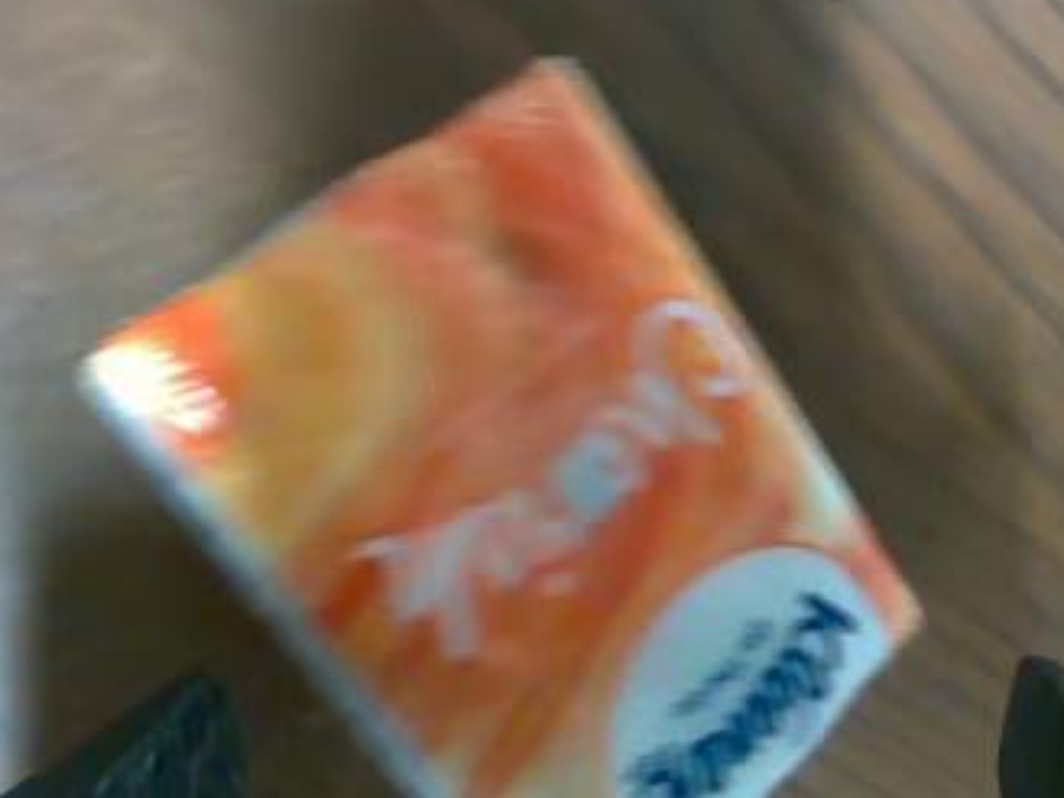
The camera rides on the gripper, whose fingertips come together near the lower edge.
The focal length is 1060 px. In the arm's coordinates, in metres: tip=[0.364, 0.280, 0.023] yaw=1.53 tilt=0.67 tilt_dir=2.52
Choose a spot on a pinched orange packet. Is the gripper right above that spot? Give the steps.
Pinched orange packet: at (462, 416)
Where the gripper would land: (604, 761)
Offset right in the image ≈ -0.014 m
Offset up in the image ≈ 0.030 m
Image right, in the arm's axes = (cos(yaw), sin(yaw)) = (cos(1.53), sin(1.53)) = (0.041, 0.999)
Image up, in the arm's axes = (-sin(yaw), cos(yaw)) = (-0.999, 0.041)
Move = offset right × image right + offset up × image up = -0.014 × (0.041, 0.999) + 0.030 × (-0.999, 0.041) = (-0.031, -0.013) m
New position = tip + move = (0.364, 0.280) + (-0.031, -0.013) = (0.333, 0.267) m
Length of the move = √((-0.031)² + (-0.013)²) = 0.034 m
Lined up (within 0.02 m)? 0.034 ≥ 0.02, so no
